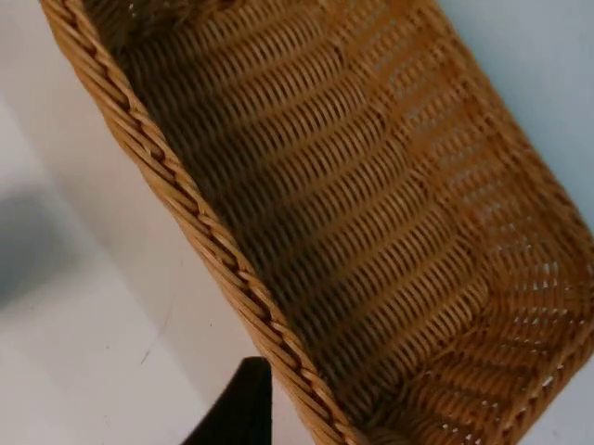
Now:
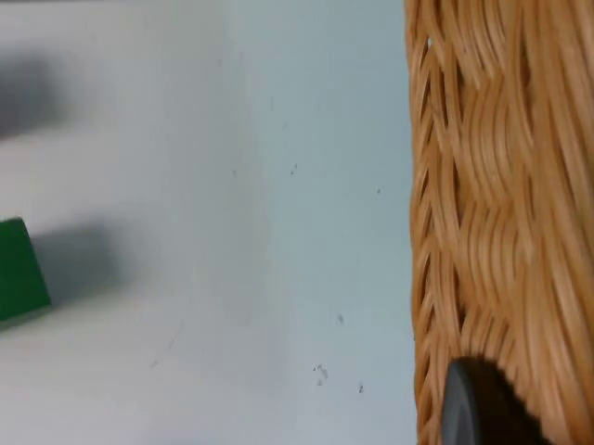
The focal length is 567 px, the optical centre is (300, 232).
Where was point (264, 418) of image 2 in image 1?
hidden
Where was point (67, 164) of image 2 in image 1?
out of view
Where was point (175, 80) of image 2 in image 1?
out of view
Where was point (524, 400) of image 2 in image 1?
on the gripper
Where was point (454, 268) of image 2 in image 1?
moved
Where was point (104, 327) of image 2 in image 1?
[74, 316]
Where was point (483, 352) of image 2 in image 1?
moved
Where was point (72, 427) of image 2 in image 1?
out of view
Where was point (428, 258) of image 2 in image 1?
moved
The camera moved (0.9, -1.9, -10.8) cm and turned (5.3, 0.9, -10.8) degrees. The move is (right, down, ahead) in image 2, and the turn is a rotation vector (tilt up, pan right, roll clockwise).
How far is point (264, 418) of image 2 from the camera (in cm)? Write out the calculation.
Same point in image 1: hidden, so can't triangulate
Depth ≈ 40.5 cm
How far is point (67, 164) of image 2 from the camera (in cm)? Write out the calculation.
Same point in image 1: out of view, so can't triangulate
Depth ≈ 38.3 cm
